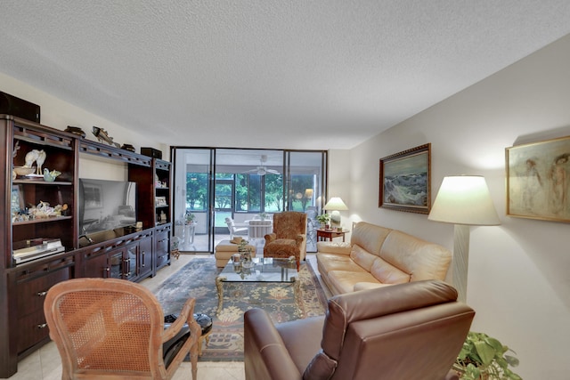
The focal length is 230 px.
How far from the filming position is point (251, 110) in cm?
291

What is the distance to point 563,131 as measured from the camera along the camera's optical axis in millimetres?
1448

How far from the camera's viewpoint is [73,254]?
2.36 meters

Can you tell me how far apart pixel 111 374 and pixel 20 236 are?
6.23ft

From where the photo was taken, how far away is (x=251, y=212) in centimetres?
702

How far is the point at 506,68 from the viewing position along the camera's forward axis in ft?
5.94

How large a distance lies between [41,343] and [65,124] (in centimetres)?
233

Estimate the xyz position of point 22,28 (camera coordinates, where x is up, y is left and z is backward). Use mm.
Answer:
(1037, 1688, -1483)

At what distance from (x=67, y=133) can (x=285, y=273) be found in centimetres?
286

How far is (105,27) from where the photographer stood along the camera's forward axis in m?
1.44

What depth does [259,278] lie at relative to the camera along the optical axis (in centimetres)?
285

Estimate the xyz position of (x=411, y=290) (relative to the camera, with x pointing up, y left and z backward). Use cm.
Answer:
(-48, -60, -109)

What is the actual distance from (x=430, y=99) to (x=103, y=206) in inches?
164

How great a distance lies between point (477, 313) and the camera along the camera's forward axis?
2.00m

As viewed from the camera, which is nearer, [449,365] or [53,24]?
[449,365]

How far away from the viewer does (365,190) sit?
448 centimetres

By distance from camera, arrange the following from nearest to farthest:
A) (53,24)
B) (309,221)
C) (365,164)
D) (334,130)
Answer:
(53,24)
(334,130)
(365,164)
(309,221)

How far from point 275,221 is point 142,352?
12.3ft

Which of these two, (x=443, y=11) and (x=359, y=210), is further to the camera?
(x=359, y=210)

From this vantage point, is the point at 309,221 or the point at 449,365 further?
the point at 309,221

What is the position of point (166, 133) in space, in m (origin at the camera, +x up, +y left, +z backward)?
(1.02, 2.15, -4.18)

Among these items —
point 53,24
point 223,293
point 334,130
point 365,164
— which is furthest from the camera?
point 365,164

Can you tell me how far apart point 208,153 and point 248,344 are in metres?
4.61
